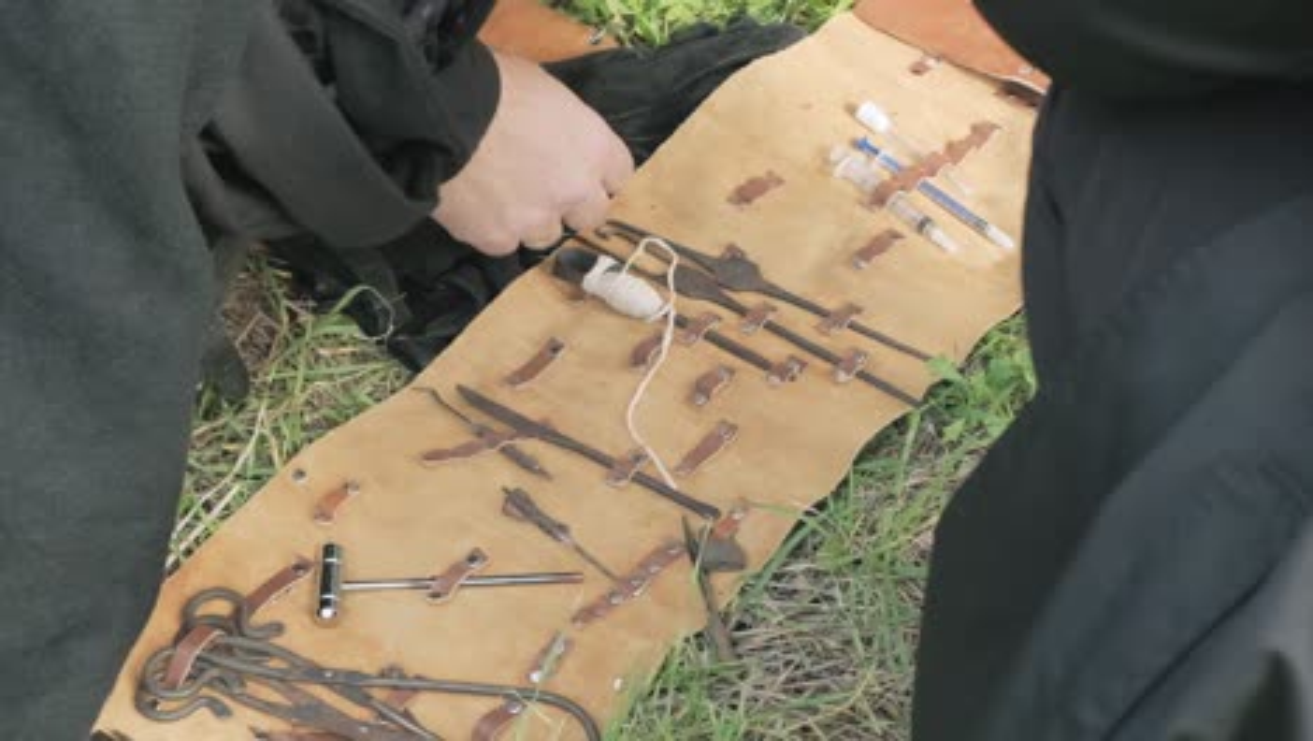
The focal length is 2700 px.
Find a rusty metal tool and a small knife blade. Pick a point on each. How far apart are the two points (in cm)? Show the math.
Rusty metal tool: at (733, 304), depth ≈ 142.2 cm
Small knife blade: at (579, 450), depth ≈ 135.4 cm
Gap across the image ≈ 10.9 cm
Depth gap = 142.2 − 135.4 = 6.8 cm
Total distance = √(gap across the image² + depth gap²) = √(10.9² + 6.8²) = 12.8 cm
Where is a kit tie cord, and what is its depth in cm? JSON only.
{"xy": [641, 310], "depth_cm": 141.1}
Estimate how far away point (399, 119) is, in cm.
125.5
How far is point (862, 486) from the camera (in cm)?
136.6
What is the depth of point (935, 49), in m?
1.567
